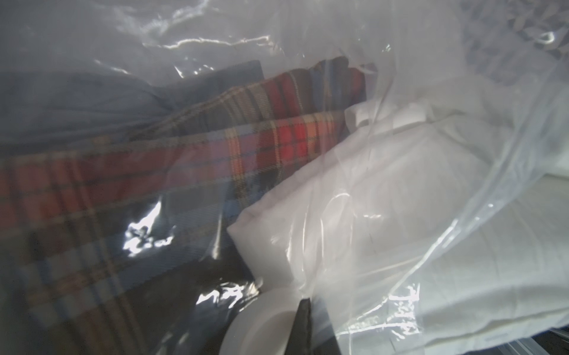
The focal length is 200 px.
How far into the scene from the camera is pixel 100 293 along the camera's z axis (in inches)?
3.55

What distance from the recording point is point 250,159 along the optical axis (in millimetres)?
120

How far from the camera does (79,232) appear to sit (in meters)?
0.086

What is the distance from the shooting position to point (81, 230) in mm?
86

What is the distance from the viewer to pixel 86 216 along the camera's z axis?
3.42 inches

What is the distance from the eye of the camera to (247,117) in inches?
4.76

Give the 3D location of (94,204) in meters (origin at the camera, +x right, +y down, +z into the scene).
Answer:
(-0.087, 0.011, 0.088)

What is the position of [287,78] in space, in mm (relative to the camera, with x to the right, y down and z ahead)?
(-1, -64, 136)

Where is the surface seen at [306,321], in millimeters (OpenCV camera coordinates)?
(7, 50, 74)

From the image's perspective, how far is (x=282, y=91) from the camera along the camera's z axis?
0.436ft

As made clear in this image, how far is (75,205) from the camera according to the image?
3.32 inches

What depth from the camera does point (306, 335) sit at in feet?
0.222
